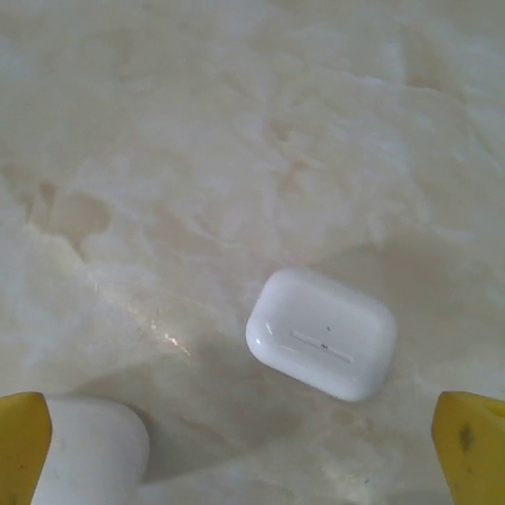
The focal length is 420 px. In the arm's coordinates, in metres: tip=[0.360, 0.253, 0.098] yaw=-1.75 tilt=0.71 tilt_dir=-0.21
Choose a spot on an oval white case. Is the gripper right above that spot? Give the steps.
Oval white case: pixel (93, 452)
Spot straight below the gripper: (236, 392)
Gap right in the picture: about -0.052 m
Gap up in the picture: about -0.020 m
Picture right, in the arm's axes = (cos(yaw), sin(yaw)) = (cos(-1.75), sin(-1.75)) = (-0.178, -0.984)
Picture up, in the arm's axes = (-sin(yaw), cos(yaw)) = (0.984, -0.178)
Move = gap right * picture right + gap up * picture up = -0.052 * (-0.178, -0.984) + (-0.020) * (0.984, -0.178) = (-0.010, 0.055) m
Target = tip + move = (0.360, 0.253) + (-0.010, 0.055) = (0.350, 0.308) m
Distance to move = sqrt((-0.010)^2 + 0.055^2) = 0.056 m
Lined up (within 0.02 m)? 0.056 >= 0.02, so no
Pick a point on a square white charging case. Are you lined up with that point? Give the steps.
Square white charging case: pixel (322, 334)
Spot straight below the gripper: (236, 392)
Gap right in the picture: about 0.034 m
Gap up in the picture: about 0.022 m
Picture right, in the arm's axes = (cos(yaw), sin(yaw)) = (cos(-1.75), sin(-1.75)) = (-0.178, -0.984)
Picture up, in the arm's axes = (-sin(yaw), cos(yaw)) = (0.984, -0.178)
Move = gap right * picture right + gap up * picture up = 0.034 * (-0.178, -0.984) + 0.022 * (0.984, -0.178) = (0.016, -0.037) m
Target = tip + move = (0.360, 0.253) + (0.016, -0.037) = (0.376, 0.216) m
Distance to move = sqrt(0.016^2 + (-0.037)^2) = 0.040 m
Lined up (within 0.02 m)? 0.040 >= 0.02, so no
